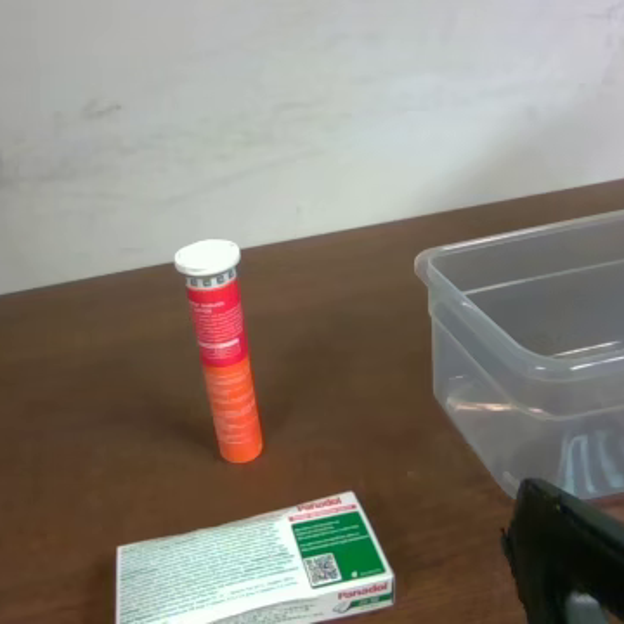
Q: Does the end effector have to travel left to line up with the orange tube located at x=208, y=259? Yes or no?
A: Yes.
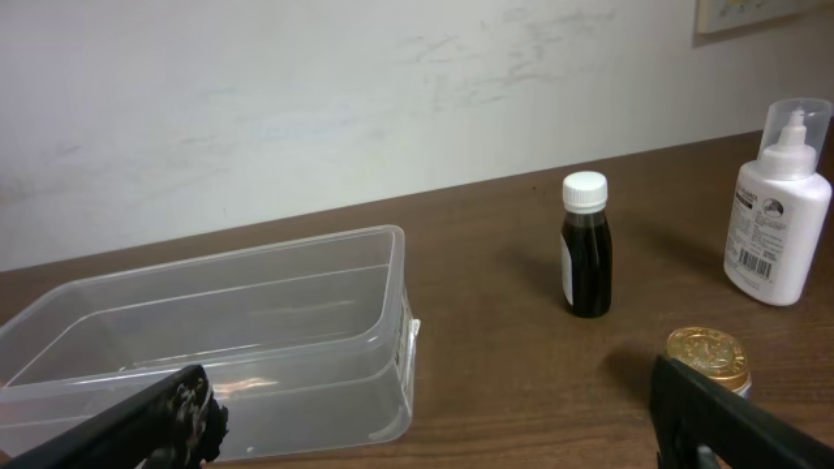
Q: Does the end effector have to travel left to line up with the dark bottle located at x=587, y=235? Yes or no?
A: No.
